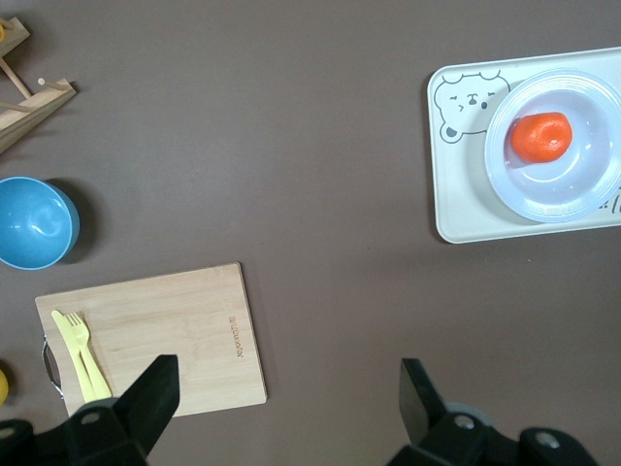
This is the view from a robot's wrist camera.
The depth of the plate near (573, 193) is 58.4 centimeters.
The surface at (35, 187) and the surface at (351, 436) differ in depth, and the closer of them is the surface at (35, 187).
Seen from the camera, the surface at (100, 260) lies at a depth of 59.5 centimeters.
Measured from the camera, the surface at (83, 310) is 59.1 centimeters away.
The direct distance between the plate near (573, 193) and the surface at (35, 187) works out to 81.7 centimeters.
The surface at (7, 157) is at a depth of 57.2 centimeters.
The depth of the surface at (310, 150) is 57.4 centimeters.
